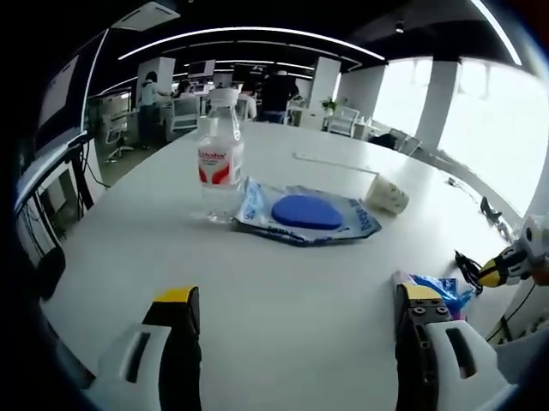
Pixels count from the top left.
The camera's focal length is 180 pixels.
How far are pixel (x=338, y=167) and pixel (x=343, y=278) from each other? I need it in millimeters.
Pixel (x=338, y=167) and pixel (x=343, y=278) are 386 millimeters apart.
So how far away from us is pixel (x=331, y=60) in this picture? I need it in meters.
The z-distance from the camera to pixel (x=331, y=60) is 4.048 meters.
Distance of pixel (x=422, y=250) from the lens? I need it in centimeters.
Pixel (x=422, y=250) has a depth from the camera of 26.5 centimeters.
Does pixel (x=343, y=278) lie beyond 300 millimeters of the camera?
nope
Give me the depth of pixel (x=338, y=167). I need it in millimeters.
The estimated depth of pixel (x=338, y=167) from the camera is 517 millimeters.
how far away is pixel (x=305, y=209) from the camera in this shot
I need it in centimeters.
Pixel (x=305, y=209) lies at roughly 28.5 centimeters from the camera.
